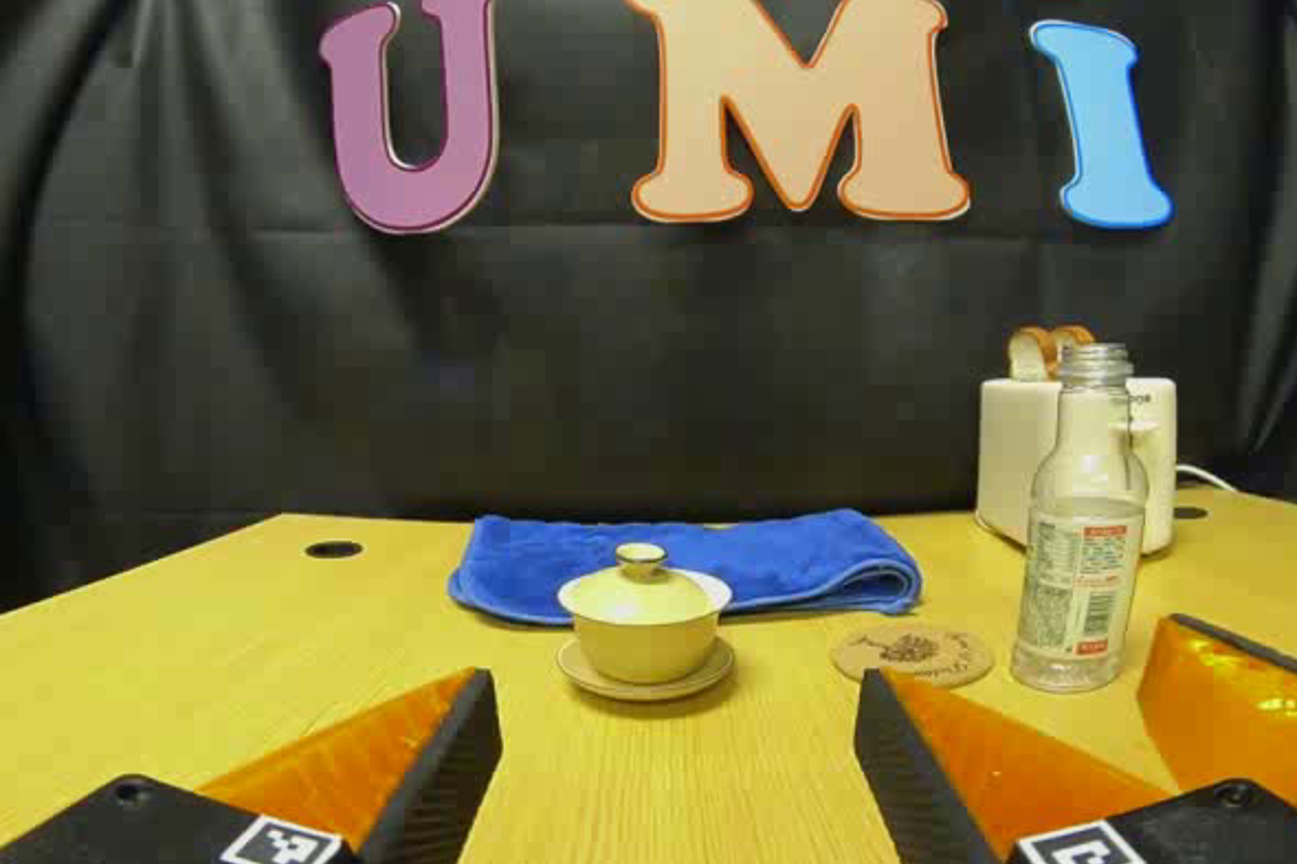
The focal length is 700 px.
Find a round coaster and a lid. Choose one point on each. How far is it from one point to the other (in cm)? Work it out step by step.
Round coaster: at (935, 656), depth ~ 32.9 cm
Lid: at (632, 594), depth ~ 31.5 cm
Offset across the image ~ 16.6 cm
Depth offset = 32.9 - 31.5 = 1.4 cm
Total distance = sqrt(offset across the image**2 + depth offset**2) = sqrt(16.6**2 + 1.4**2) = 16.7 cm
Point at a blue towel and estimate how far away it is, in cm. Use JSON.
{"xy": [818, 561], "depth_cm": 44.7}
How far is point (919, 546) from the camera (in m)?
0.566
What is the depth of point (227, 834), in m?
0.061
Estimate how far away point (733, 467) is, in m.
0.689
